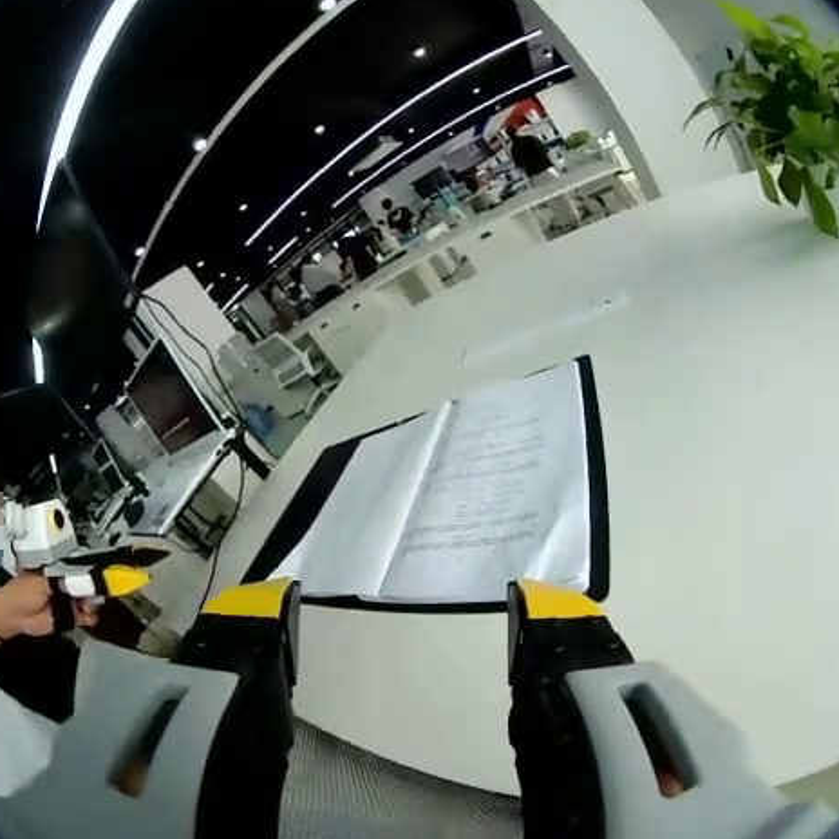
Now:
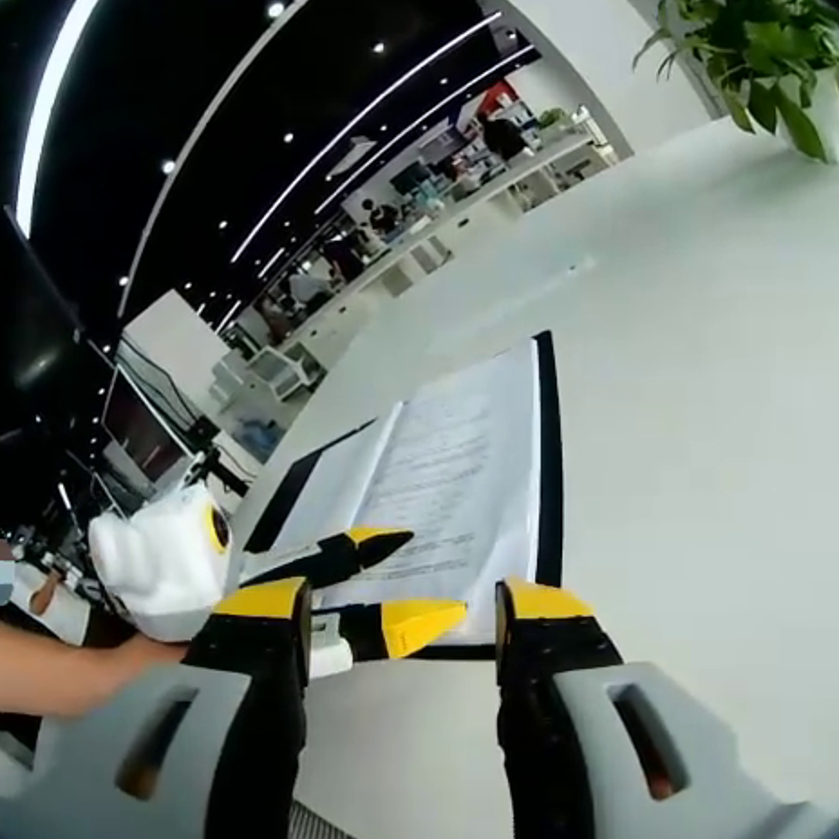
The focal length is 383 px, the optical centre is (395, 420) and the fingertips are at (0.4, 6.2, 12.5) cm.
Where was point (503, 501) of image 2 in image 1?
[562, 489]
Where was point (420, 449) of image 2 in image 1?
[476, 443]
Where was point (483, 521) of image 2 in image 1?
[545, 503]
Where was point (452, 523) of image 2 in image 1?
[515, 504]
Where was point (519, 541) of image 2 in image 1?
[578, 521]
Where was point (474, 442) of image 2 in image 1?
[530, 440]
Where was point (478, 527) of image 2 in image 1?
[540, 507]
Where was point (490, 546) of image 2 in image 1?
[553, 523]
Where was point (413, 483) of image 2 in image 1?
[472, 471]
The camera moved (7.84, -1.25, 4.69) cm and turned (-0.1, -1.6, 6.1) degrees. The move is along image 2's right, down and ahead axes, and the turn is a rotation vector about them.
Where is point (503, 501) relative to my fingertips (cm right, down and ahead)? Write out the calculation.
Same point in image 1: (562, 489)
Lens distortion: too large to triangulate
Depth ≈ 23.7 cm
Right of the camera ≈ 7.0 cm
Down from the camera ≈ 5.3 cm
Offset = (right, down, depth) − fingertips = (7.0, 5.3, 23.7) − (0.4, 6.2, 12.5) = (6.6, -0.9, 11.2) cm
If I closed now, would that point be between the fingertips? no
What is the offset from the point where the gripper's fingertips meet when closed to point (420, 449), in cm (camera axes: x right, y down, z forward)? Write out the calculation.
Same point in image 1: (476, 443)
Lens distortion: small
Corrected for the turn = (476, 443) rotated by (0.1, 1.6, -6.1) degrees = (489, 433)
Parallax in x = 489 − 420 = 69 px
Pixels from centre = 489 − 395 = 94 px
Depth = (focal length × move right − pixels from centre × move ahead) / parallax = (383 × 7.84 − 94 × 4.69) / 69 = (3002.72 − 440.86) / 69 = 2561.86 / 69 = 37.1 cm
Right of the camera = (x − centre x) × depth / focal length = (420 − 395) × 37.1 / 383 = 2.4 cm
Down from the camera = (y − centre y) × depth / focal length = (449 − 420) × 37.1 / 383 = 2.8 cm
Offset = (right, down, depth) − fingertips = (2.4, 2.8, 37.1) − (0.4, 6.2, 12.5) = (2.0, -3.4, 24.6) cm
If I closed now, would that point be between the fingertips? no
